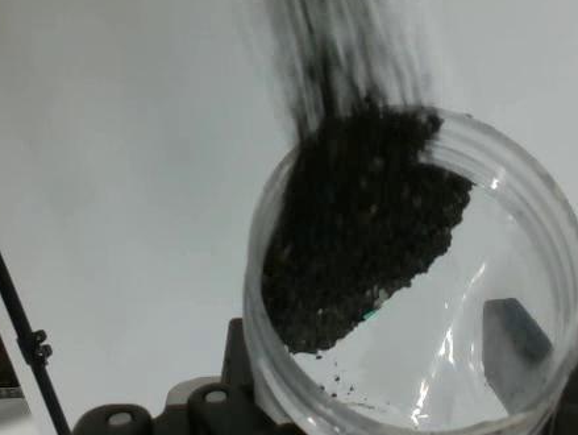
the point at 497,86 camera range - 108.6 cm.
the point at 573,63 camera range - 106.2 cm.
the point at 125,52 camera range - 106.7 cm.
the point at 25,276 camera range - 109.8 cm.
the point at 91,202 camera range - 108.6 cm.
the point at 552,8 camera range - 105.4 cm.
